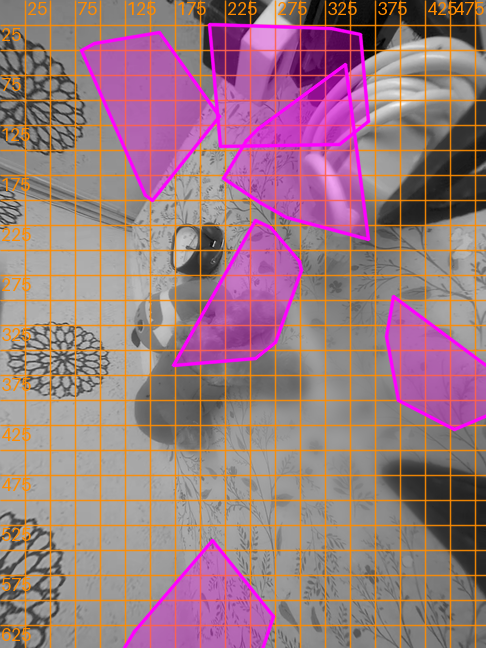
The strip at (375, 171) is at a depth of 15.8 cm.
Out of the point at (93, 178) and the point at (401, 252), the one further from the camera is the point at (93, 178).
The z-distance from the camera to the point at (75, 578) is 37.6 cm.
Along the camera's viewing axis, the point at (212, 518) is 41.5 cm out.
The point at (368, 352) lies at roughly 29.6 cm from the camera.
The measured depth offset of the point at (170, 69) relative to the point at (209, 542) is 19.1 cm.
